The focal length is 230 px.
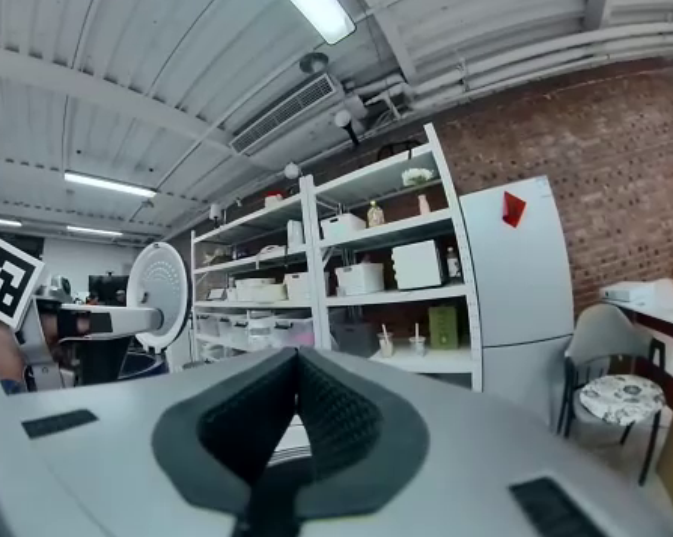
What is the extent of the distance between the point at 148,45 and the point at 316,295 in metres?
2.226

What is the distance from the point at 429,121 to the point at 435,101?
27.4cm

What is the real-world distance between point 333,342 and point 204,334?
1.744 meters

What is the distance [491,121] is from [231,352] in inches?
131.58

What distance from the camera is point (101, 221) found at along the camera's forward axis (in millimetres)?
3117

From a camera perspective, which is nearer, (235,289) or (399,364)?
(399,364)

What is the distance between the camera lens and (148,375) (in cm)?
30.8

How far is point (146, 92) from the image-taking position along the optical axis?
3.805 feet

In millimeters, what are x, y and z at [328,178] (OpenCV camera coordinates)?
(-63, -954, 2288)

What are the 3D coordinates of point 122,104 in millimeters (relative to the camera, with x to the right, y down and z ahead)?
(-1702, -1303, 1045)

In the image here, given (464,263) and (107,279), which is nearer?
(464,263)

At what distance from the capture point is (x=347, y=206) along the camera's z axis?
6.946ft

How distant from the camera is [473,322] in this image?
112.1cm

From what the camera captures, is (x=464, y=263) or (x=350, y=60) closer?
(x=464, y=263)

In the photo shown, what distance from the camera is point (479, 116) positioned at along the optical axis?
1.560 meters

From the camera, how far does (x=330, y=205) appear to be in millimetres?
1961

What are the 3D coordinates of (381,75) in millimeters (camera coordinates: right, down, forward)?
(469, -1682, 1610)

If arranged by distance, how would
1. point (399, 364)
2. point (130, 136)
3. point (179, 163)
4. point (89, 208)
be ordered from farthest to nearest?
1. point (89, 208)
2. point (179, 163)
3. point (130, 136)
4. point (399, 364)

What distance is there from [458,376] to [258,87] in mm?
2656

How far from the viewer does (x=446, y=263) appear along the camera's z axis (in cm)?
145.7

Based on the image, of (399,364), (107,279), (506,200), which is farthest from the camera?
(107,279)

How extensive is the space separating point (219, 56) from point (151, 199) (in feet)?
7.811

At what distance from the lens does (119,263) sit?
4.080 meters
